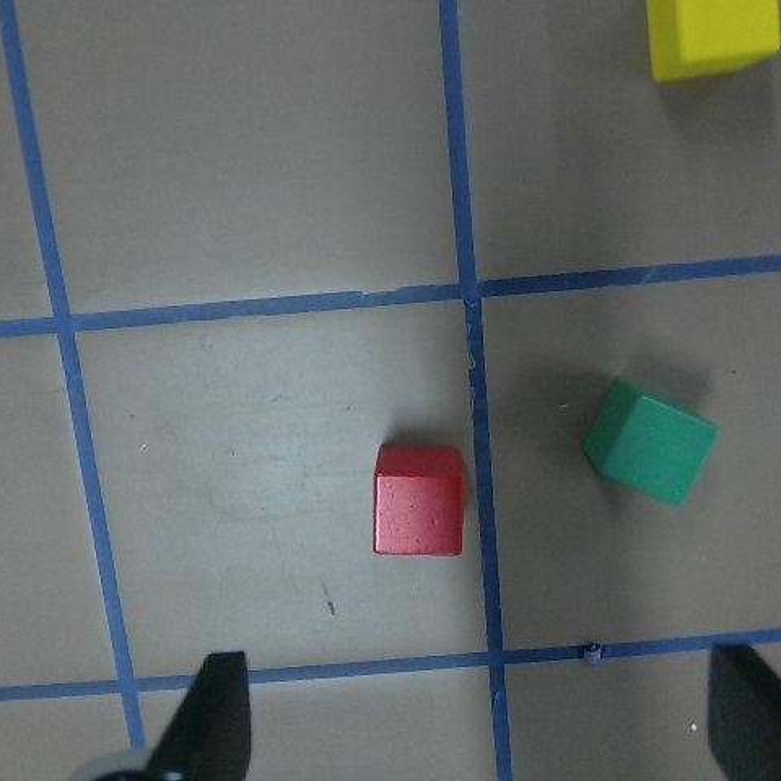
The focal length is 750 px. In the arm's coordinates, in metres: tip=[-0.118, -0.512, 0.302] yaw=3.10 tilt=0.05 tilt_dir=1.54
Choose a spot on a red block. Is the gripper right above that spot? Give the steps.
Red block: at (418, 480)
Going straight down, the gripper lands at: (438, 408)
Error right in the picture ≈ -0.012 m
Error up in the picture ≈ -0.030 m
Picture right, in the arm's axes = (cos(yaw), sin(yaw)) = (cos(3.10), sin(3.10)) = (-0.999, 0.042)
Picture up, in the arm's axes = (-sin(yaw), cos(yaw)) = (-0.042, -0.999)
Move = error right × picture right + error up × picture up = -0.012 × (-0.999, 0.042) + (-0.030) × (-0.042, -0.999) = (0.013, 0.029) m
New position = tip + move = (-0.118, -0.512) + (0.013, 0.029) = (-0.105, -0.483) m
Distance to move = √(0.013² + 0.029²) = 0.032 m
Lined up (within 0.02 m)? 0.032 ≥ 0.02, so no
